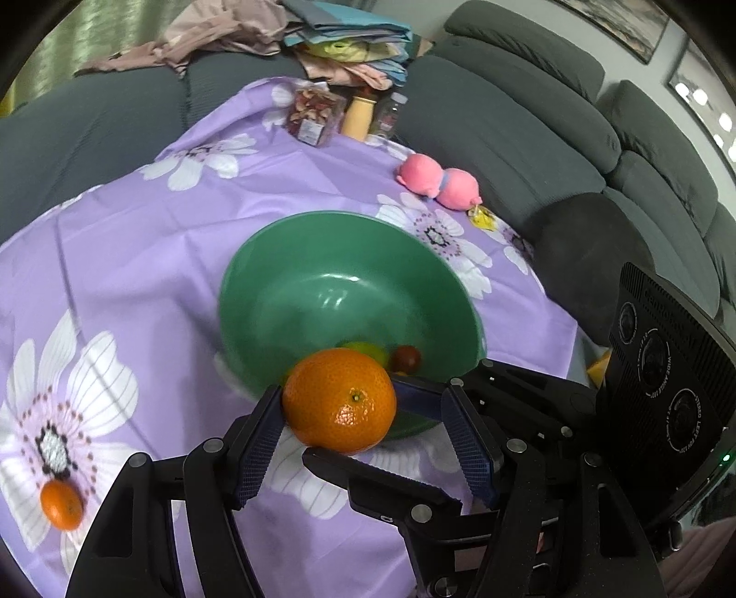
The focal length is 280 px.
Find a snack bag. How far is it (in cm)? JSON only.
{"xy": [314, 115], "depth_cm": 45.7}
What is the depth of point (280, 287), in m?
0.261
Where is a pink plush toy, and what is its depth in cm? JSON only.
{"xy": [437, 182], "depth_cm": 50.6}
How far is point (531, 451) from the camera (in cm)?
7.0
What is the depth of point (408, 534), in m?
0.066
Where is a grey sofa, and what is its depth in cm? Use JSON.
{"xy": [529, 115], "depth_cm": 55.0}
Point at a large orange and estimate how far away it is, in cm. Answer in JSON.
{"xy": [339, 399], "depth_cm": 9.8}
